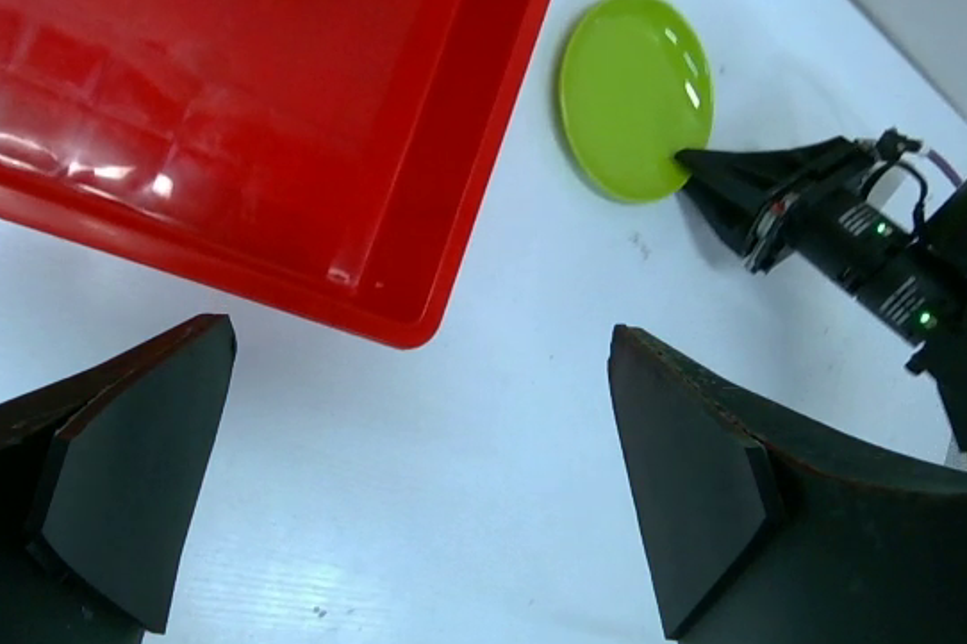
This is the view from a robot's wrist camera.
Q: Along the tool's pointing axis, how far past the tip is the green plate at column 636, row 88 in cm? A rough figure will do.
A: 34
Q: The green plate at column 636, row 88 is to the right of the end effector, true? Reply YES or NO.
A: YES
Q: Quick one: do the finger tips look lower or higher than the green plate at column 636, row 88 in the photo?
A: lower
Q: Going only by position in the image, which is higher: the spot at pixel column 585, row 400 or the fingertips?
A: the fingertips
